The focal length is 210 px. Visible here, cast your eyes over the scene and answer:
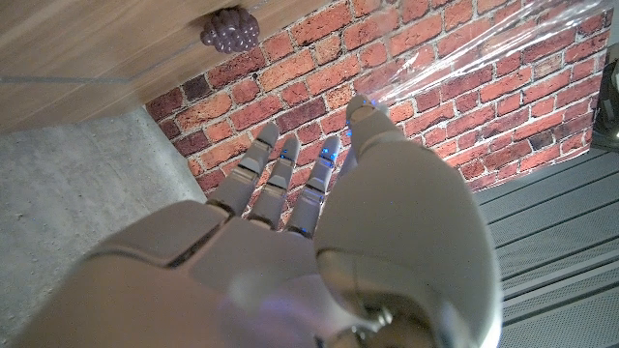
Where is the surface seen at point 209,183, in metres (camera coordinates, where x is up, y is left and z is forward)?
(-0.006, 0.396, 0.820)

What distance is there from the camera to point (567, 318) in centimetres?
105.4

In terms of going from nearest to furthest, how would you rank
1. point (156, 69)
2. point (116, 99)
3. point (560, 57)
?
1. point (156, 69)
2. point (116, 99)
3. point (560, 57)

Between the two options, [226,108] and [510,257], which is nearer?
[226,108]

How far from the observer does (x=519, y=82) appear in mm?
784

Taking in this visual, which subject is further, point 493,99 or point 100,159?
point 493,99

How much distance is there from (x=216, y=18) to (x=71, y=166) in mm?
497

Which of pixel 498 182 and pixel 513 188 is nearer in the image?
pixel 498 182

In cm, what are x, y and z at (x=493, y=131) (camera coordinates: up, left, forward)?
(18.1, -71.2, 84.9)

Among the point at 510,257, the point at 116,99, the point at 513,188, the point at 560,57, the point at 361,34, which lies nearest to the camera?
the point at 116,99

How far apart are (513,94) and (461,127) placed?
20.0cm

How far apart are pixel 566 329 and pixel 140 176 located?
1.922m

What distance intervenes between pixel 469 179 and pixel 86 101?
1246 mm

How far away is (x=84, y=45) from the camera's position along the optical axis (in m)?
0.289

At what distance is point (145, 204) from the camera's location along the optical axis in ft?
2.209

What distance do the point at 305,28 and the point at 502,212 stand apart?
1878mm

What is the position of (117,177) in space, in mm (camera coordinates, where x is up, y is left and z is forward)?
(11, 565, 621)

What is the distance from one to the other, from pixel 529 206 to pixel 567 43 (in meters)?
1.258

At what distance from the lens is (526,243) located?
4.590ft

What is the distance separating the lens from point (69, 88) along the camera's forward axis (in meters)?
0.376

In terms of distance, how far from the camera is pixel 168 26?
0.343 metres

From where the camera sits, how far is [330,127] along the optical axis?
77.8 centimetres

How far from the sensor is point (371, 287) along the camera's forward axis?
0.047 metres
